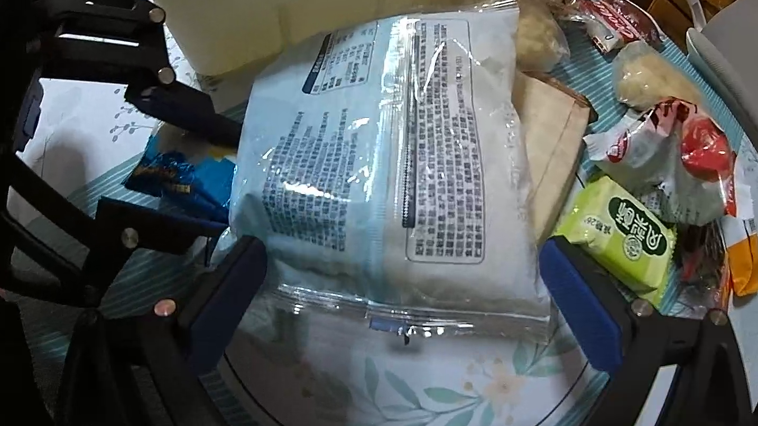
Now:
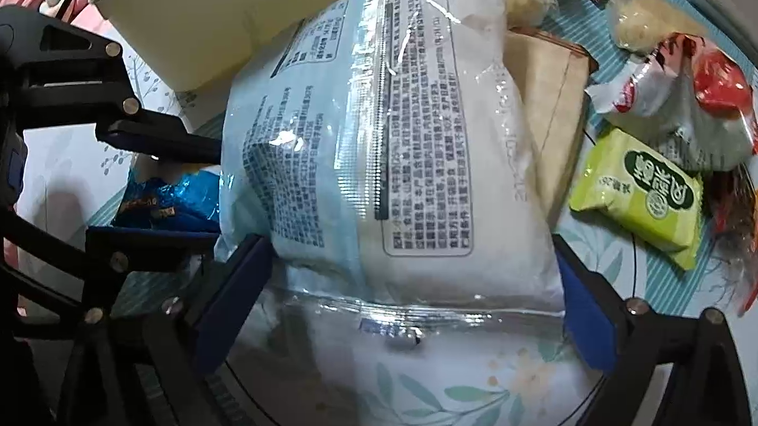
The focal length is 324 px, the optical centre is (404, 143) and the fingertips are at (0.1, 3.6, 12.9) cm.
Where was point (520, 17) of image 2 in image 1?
[533, 62]
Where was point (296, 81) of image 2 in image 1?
[332, 103]
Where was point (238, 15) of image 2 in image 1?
[274, 9]
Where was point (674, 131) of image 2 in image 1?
[657, 185]
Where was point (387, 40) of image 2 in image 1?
[414, 71]
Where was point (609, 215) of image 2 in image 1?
[588, 252]
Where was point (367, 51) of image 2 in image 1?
[396, 78]
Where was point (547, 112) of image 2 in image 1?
[547, 152]
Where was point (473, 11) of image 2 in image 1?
[490, 55]
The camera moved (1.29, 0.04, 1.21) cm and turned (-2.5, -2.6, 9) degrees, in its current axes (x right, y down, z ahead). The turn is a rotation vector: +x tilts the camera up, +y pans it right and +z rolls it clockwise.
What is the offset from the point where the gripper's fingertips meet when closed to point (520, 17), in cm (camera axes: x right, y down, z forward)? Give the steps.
Same point in image 1: (533, 62)
Lens distortion: too large to triangulate
Depth ≈ 16.6 cm
Right of the camera ≈ 6.6 cm
Down from the camera ≈ -7.2 cm
Offset = (right, down, depth) − fingertips = (6.6, -7.2, 16.6) − (0.1, 3.6, 12.9) = (6.5, -10.8, 3.7) cm
Between the fingers? no
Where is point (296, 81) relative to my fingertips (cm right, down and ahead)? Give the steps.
Same point in image 1: (332, 103)
Lens distortion: too large to triangulate
Depth ≈ 11.1 cm
Right of the camera ≈ -3.9 cm
Down from the camera ≈ -2.2 cm
Offset = (right, down, depth) − fingertips = (-3.9, -2.2, 11.1) − (0.1, 3.6, 12.9) = (-4.0, -5.8, -1.8) cm
Between the fingers? no
